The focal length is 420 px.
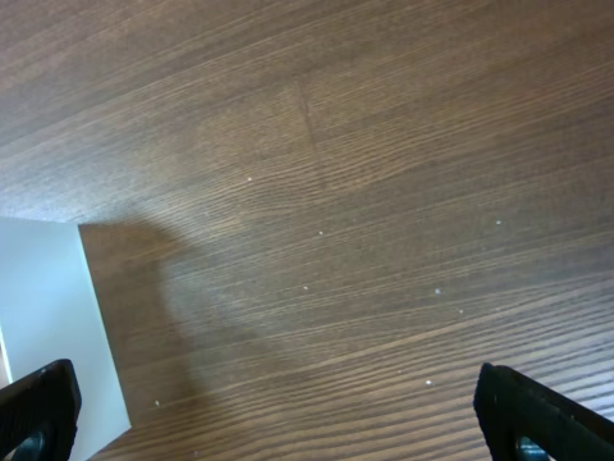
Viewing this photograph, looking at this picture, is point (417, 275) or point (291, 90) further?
point (291, 90)

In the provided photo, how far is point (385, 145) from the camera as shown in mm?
329

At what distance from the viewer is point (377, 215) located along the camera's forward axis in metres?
0.326

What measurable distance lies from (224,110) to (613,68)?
0.296 metres

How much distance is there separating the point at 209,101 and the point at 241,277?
0.501 ft

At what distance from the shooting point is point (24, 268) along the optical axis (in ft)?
0.956

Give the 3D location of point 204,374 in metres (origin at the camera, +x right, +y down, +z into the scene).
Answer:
(-0.085, 0.119, 0.339)

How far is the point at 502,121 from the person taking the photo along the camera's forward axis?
0.317 m

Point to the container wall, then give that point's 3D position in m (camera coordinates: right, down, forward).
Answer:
[50,307], at (-0.194, 0.058, 0.303)

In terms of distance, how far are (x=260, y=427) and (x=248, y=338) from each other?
0.070 metres

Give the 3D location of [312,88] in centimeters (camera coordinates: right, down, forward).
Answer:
(0.4, -11.6, 34.1)

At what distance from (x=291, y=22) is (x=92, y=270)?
10.84 inches

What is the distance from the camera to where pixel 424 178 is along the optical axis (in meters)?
0.323

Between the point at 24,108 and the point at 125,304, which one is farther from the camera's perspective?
the point at 24,108

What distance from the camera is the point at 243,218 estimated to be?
1.122ft

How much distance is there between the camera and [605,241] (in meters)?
0.302

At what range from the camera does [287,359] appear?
0.330m

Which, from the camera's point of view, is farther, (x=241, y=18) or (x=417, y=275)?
(x=241, y=18)
